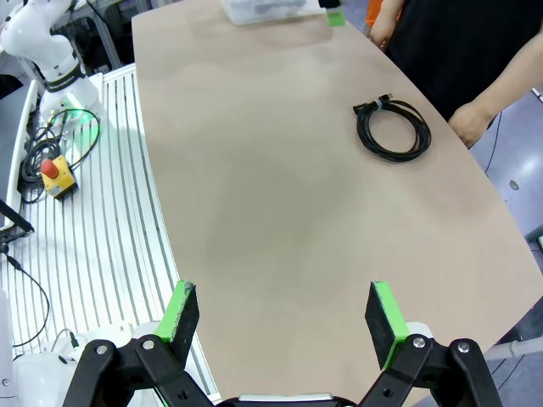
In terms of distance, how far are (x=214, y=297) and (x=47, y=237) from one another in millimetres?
508

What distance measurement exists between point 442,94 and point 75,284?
97.9cm

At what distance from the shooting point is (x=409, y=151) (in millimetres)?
515

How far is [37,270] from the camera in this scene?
56.4 centimetres

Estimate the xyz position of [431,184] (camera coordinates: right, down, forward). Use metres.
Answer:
(0.284, -0.047, 0.498)

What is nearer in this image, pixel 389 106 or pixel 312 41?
pixel 389 106

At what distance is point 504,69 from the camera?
0.484m

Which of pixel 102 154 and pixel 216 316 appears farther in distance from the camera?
pixel 102 154

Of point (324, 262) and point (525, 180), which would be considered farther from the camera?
point (525, 180)

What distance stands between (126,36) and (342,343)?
2473 millimetres

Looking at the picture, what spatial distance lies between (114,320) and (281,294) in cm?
36.1

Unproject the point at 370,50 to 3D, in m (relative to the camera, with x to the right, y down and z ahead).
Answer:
(0.248, -0.408, 0.679)

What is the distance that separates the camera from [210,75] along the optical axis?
0.622 m

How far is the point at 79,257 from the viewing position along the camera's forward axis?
0.583 m

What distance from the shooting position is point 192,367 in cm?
48.4

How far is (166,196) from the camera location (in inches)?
19.07

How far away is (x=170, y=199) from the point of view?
1.579 feet

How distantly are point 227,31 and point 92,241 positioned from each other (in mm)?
623

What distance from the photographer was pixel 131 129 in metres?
0.748

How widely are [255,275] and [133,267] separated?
0.304 metres

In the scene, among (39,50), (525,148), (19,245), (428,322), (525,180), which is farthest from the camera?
(525,148)

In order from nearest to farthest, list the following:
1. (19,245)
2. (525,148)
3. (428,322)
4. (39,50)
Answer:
(428,322), (39,50), (19,245), (525,148)

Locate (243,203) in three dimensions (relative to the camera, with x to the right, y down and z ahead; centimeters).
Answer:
(-4.6, -1.0, 47.9)
